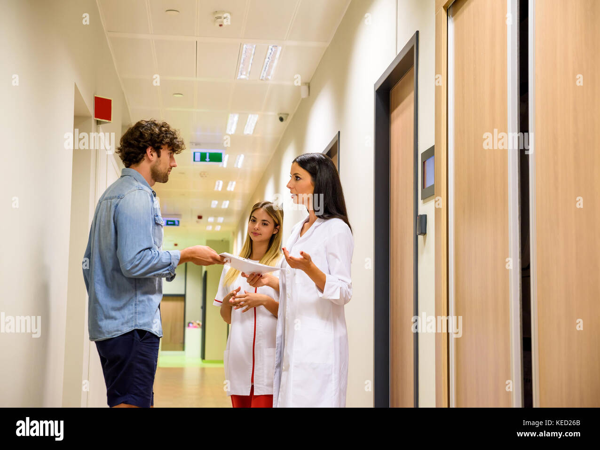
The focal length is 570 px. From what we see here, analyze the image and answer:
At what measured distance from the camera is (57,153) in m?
2.96

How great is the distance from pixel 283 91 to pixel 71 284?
3240 millimetres

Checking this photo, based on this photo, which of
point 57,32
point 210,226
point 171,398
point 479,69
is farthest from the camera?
point 210,226

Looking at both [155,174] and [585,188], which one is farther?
[155,174]

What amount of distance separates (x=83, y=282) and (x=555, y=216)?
147 inches

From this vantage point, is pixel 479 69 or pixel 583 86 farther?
pixel 479 69

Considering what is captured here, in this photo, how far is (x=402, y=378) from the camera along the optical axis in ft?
10.3

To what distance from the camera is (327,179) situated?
7.39 feet

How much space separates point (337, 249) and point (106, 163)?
3.47 metres

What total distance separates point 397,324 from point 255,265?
1.39m

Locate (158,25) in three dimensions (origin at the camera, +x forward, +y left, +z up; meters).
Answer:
(4.83, 1.20, 1.70)

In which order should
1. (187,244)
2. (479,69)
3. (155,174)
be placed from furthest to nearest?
(187,244) → (155,174) → (479,69)

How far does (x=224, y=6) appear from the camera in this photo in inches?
177

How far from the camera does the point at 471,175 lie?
1940 mm

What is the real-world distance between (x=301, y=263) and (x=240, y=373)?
0.90 m

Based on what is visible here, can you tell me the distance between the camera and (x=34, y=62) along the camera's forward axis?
97.5 inches

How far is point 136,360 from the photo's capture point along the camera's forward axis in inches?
78.8

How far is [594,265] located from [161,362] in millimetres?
16554

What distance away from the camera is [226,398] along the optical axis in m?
7.27

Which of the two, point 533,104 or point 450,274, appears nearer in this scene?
point 533,104

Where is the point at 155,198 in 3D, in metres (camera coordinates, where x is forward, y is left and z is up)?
(2.20, 0.56, 0.10)

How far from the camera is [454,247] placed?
2.03 m

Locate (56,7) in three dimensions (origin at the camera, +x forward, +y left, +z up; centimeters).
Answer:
(286, 122, 109)
